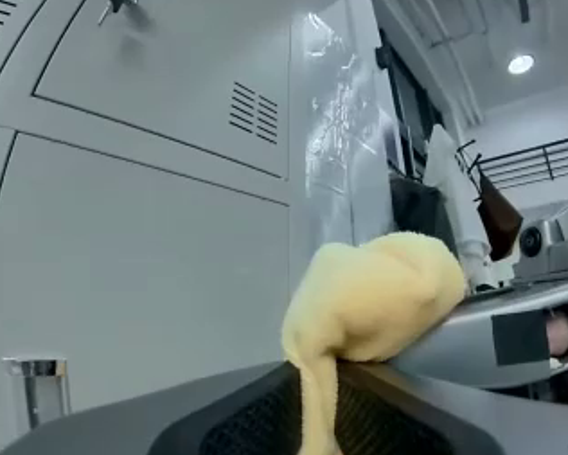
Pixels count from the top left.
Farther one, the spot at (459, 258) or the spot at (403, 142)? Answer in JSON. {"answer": "spot at (403, 142)"}
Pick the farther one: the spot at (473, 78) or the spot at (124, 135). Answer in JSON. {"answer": "spot at (473, 78)"}
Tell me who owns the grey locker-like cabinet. Can't tell from the photo.
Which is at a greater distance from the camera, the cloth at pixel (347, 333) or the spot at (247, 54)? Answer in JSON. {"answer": "spot at (247, 54)"}
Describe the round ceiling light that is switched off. The round ceiling light is actually switched on and glowing white.
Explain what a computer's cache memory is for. It keeps frequently used data close to the processor so it can be accessed faster.
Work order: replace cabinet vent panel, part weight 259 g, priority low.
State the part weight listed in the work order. 259 g
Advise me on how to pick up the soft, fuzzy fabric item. Pinch a raised fold and lift gently.
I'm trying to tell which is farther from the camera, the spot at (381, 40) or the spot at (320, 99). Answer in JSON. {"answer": "spot at (381, 40)"}
